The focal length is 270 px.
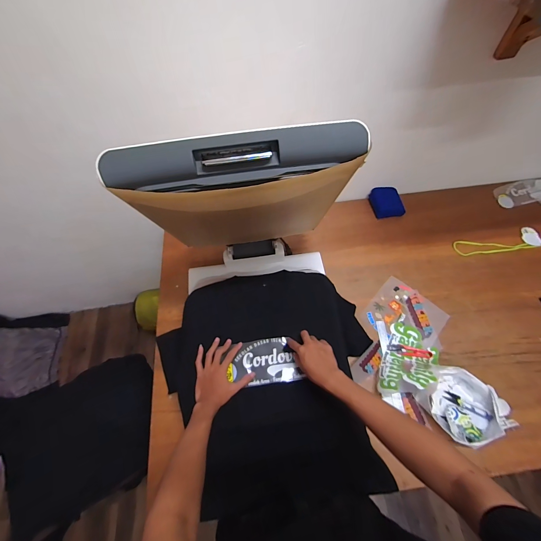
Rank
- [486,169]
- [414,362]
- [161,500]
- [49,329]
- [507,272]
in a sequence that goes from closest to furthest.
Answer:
[161,500] → [414,362] → [507,272] → [486,169] → [49,329]

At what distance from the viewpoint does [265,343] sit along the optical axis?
0.715 metres

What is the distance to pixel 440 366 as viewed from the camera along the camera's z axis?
0.746m

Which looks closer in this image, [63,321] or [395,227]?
[395,227]

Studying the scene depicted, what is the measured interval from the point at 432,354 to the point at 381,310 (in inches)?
7.25

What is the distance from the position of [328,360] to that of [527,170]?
1.245 metres

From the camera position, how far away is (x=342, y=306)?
821 mm

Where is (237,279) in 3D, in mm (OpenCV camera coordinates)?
(-97, 25, 783)

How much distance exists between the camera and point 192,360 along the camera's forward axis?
0.690 meters

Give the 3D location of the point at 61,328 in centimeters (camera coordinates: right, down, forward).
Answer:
(-126.6, 35.1, 162.8)

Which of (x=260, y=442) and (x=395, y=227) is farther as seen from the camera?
(x=395, y=227)

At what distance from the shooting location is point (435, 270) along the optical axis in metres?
0.908

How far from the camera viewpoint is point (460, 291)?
0.884 meters

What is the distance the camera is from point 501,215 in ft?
3.412

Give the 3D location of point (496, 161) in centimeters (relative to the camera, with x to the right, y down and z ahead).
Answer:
(98.8, -47.5, 117.5)

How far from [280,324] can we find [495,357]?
64.7 centimetres

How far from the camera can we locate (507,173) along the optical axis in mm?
1183

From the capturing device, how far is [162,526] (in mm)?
330

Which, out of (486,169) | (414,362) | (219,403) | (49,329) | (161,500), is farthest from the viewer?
(49,329)

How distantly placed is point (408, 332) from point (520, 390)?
12.83 inches

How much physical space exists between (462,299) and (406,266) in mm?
201

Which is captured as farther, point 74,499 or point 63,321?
point 63,321

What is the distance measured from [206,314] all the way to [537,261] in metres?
1.115
